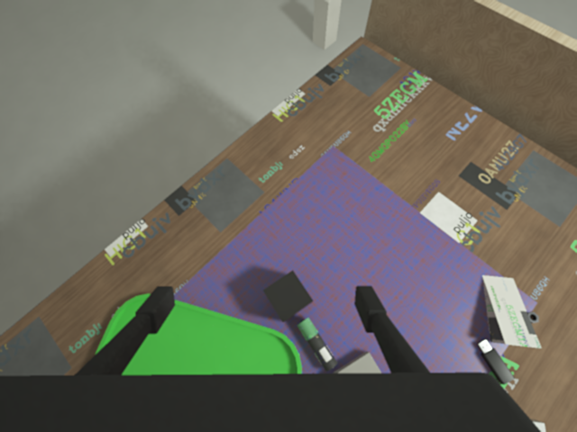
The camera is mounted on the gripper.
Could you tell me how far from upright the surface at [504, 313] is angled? 72°
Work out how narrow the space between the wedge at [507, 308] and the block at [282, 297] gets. 9.2in
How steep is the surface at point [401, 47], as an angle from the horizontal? 90°
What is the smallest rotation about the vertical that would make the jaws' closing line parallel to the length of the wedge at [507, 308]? 84°
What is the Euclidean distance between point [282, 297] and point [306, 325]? 2.1in
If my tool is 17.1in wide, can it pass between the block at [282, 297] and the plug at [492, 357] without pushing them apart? no
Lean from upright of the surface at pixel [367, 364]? 90°
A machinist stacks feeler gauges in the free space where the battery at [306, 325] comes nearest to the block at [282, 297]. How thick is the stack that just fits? 0.4in
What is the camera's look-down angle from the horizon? 70°
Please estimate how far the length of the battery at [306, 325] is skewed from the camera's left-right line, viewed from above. 57°
